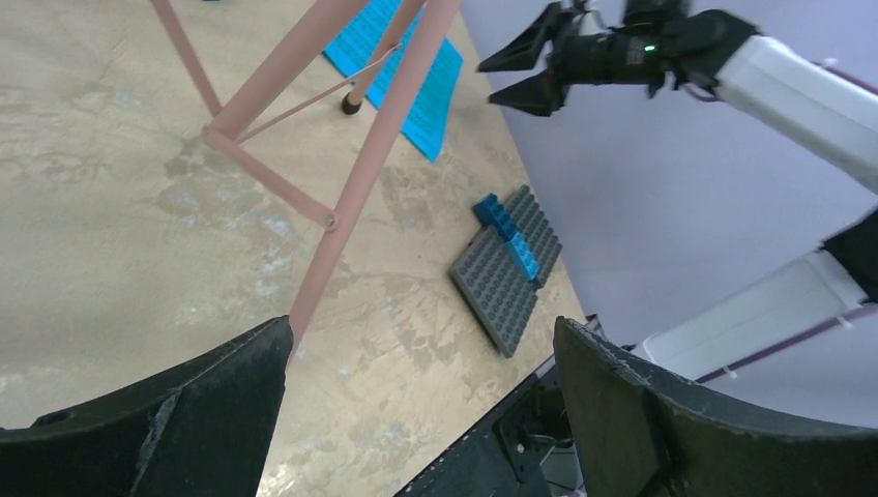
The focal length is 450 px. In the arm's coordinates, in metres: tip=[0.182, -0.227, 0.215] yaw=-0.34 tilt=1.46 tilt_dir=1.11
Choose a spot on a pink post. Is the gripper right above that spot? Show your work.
Pink post: at (272, 77)
Spot straight below the gripper: (180, 416)
Gap right in the picture ≈ -0.043 m (measured in the arm's xy plane; from this camera angle, the point appears right of the landing spot)
Gap up in the picture ≈ 0.170 m
Picture right, in the arm's axes = (cos(yaw), sin(yaw)) = (cos(-0.34), sin(-0.34)) = (0.943, -0.333)
Picture up, in the arm's axes = (-sin(yaw), cos(yaw)) = (0.333, 0.943)
Move = gap right * picture right + gap up * picture up = -0.043 * (0.943, -0.333) + 0.170 * (0.333, 0.943) = (0.016, 0.175) m
New position = tip + move = (0.182, -0.227) + (0.016, 0.175) = (0.198, -0.052) m
Length of the move = sqrt(0.016^2 + 0.175^2) = 0.176 m
Lined up (within 0.02 m)? 0.176 >= 0.02, so no
